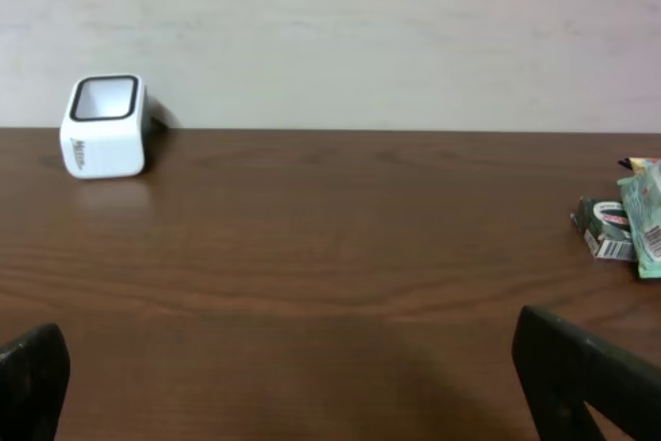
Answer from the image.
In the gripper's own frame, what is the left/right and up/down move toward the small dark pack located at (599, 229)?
right 10.9 inches, then down 4.4 inches
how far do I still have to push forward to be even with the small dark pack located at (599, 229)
10.3 inches
